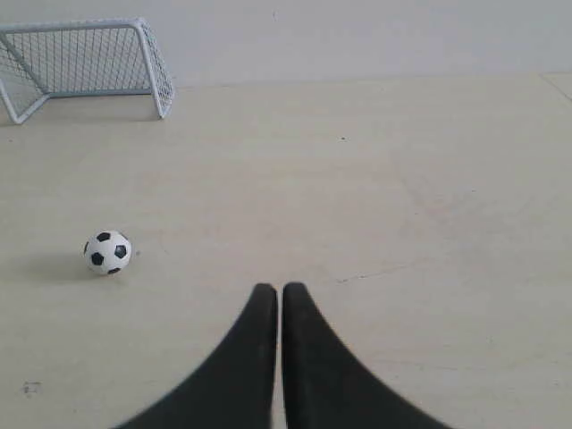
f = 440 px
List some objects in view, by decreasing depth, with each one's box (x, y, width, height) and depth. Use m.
white goal net: [0, 19, 174, 104], 0.617 m
black and white ball: [84, 231, 48, 44], 0.343 m

